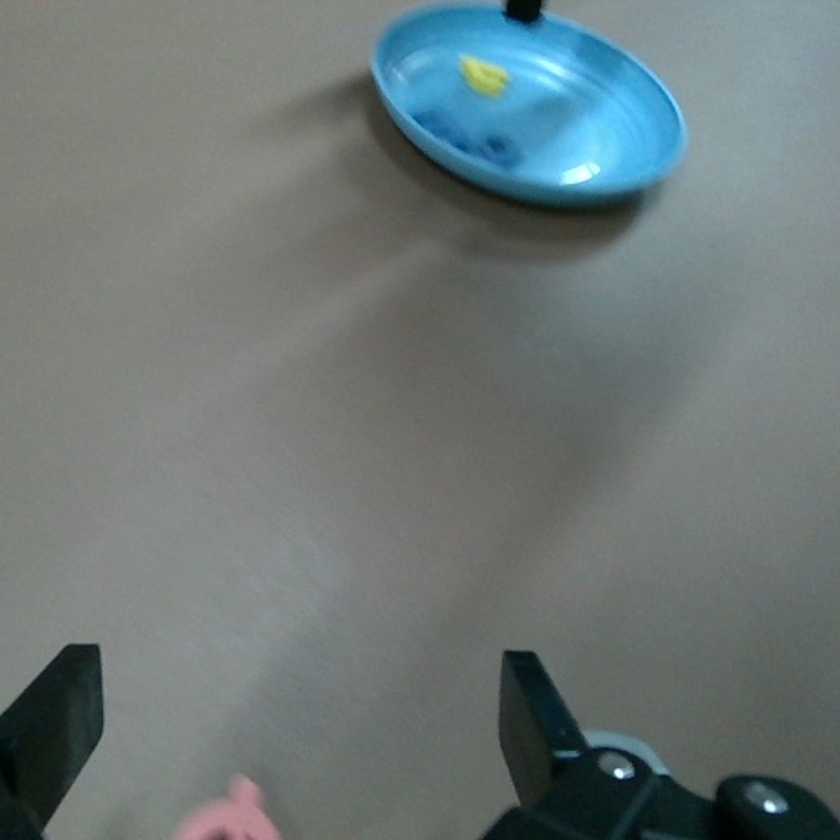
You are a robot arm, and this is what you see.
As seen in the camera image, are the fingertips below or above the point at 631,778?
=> The fingertips appear above the point at 631,778 in the camera image.
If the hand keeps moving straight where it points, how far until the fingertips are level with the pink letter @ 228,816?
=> Approx. 2.7 centimeters.
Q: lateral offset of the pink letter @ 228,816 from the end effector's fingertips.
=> Approximately 2.4 centimeters left.
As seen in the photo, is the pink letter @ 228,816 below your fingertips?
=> Yes.
